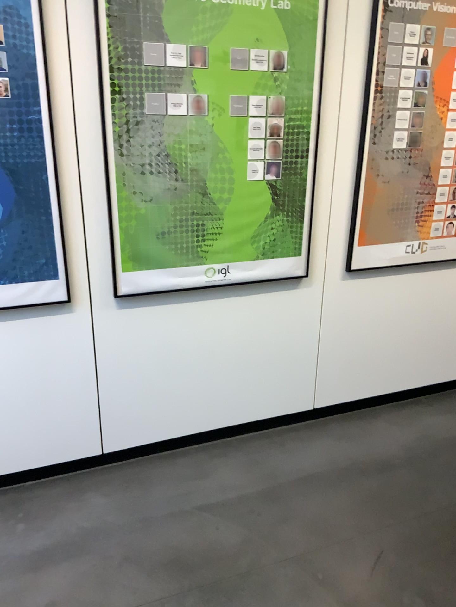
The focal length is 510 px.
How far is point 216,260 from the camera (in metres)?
2.22

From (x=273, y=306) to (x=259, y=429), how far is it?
2.25 ft

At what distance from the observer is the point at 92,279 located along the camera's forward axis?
2068 millimetres

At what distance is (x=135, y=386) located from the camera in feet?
7.54

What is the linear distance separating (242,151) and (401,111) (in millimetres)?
799

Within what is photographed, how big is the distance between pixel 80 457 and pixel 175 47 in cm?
179

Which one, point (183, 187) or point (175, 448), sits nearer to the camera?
point (183, 187)

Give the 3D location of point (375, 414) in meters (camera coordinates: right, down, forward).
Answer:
(0.82, 0.65, 2.80)

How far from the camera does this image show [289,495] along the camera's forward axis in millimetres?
2209

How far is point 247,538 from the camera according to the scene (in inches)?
78.0

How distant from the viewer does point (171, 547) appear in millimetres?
1933

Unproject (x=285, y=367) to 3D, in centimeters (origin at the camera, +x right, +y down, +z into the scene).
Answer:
(29, 36, 257)

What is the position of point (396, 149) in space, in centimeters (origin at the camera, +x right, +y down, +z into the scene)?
(79, -69, 237)

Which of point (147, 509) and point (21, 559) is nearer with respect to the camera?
point (21, 559)

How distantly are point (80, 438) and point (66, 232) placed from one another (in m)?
0.95

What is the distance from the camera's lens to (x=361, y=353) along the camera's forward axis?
8.94 ft

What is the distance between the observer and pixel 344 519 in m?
2.08

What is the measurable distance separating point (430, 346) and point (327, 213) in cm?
110

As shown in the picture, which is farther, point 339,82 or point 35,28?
point 339,82

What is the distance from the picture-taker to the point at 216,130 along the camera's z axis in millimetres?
2029

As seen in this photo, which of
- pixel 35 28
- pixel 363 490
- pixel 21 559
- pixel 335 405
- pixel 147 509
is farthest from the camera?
pixel 335 405

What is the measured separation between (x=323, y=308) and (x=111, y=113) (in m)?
1.34

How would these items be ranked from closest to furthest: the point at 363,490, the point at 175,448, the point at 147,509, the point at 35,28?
the point at 35,28 → the point at 147,509 → the point at 363,490 → the point at 175,448
